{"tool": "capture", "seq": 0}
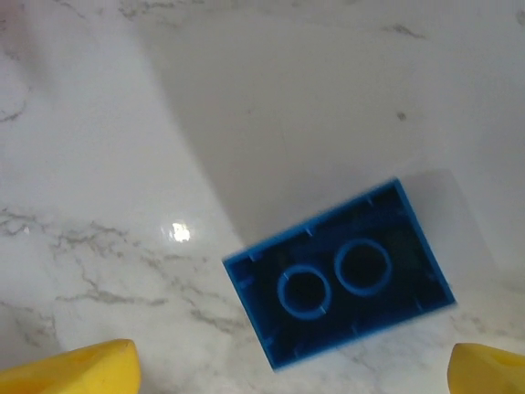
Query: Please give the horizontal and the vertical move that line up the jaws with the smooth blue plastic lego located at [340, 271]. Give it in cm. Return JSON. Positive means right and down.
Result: {"right_cm": 1.1, "down_cm": -2.5}
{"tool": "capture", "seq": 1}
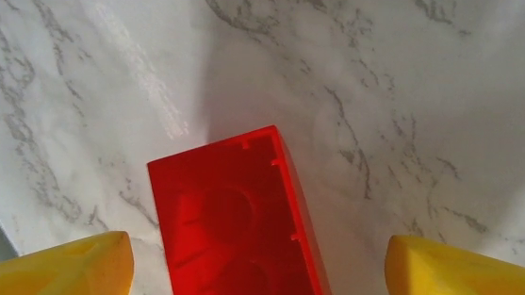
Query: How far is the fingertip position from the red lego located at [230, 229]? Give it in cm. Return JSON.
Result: {"estimate_cm": 1.9}
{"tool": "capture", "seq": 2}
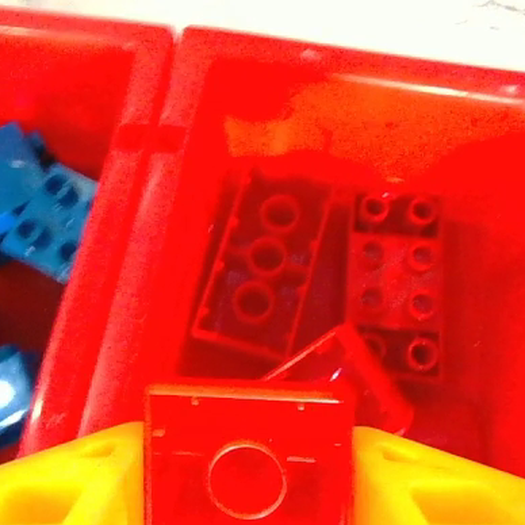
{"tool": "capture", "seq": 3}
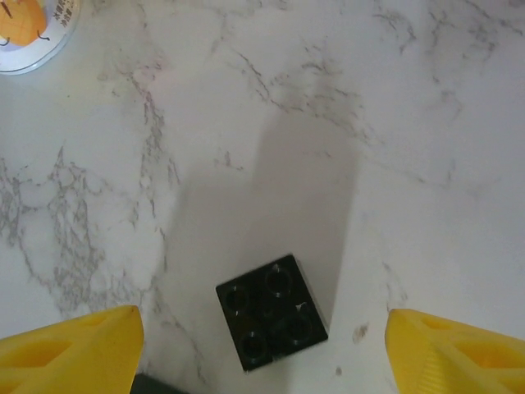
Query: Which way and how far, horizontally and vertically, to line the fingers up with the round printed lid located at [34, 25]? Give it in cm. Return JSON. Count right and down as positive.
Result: {"right_cm": -13.2, "down_cm": -8.6}
